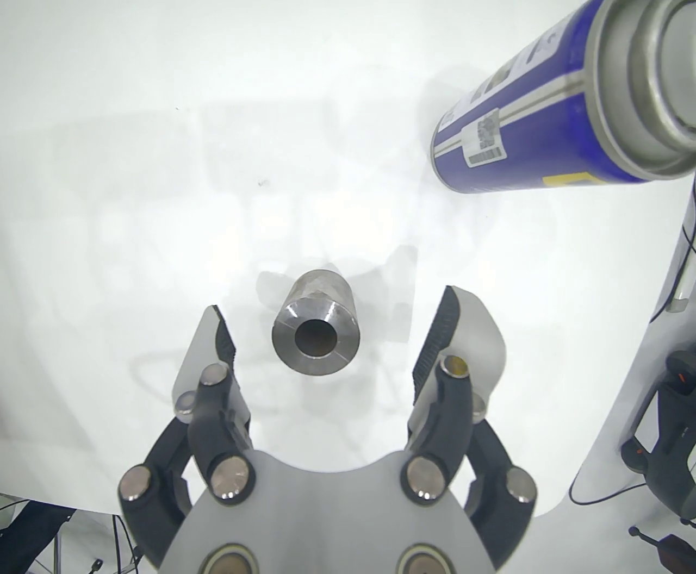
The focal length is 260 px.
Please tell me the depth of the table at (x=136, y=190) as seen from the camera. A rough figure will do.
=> 14 cm
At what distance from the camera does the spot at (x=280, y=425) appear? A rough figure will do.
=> 20 cm
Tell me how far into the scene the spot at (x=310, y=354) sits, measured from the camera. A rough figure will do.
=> 12 cm
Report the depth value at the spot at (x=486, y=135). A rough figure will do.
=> 9 cm
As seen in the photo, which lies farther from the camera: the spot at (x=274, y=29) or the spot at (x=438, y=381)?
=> the spot at (x=274, y=29)
